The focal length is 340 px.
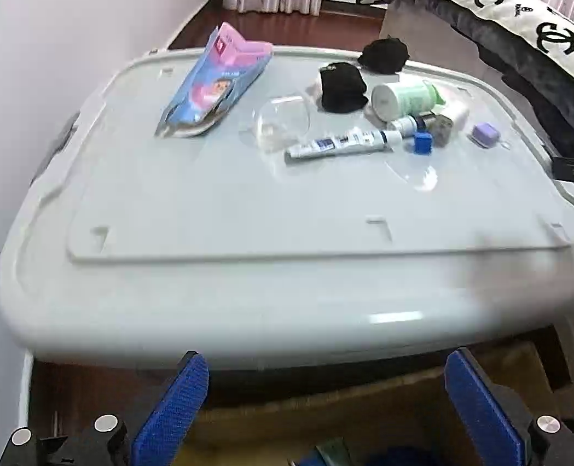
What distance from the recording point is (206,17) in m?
1.611

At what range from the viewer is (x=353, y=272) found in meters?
0.233

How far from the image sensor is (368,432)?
1.465ft

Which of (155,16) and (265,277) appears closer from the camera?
(265,277)

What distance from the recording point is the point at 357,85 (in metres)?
0.359

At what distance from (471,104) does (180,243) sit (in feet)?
1.486

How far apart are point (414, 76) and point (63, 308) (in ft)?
1.760

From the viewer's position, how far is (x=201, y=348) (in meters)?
0.193

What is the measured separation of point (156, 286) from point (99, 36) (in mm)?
747

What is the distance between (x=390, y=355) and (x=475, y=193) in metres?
0.198

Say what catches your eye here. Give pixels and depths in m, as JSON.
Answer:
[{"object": "pale bin lid", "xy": [227, 217], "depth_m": 0.259}]

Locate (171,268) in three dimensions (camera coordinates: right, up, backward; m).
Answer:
(-0.082, -0.024, -0.227)

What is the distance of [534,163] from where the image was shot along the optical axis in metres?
0.362

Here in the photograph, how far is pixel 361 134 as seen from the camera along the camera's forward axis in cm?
32.6

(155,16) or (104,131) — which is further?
(155,16)

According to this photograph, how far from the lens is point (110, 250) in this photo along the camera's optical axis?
0.232 metres

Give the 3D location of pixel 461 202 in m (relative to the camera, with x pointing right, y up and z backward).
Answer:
(0.166, 0.033, -0.292)

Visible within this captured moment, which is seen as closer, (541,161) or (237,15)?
(541,161)
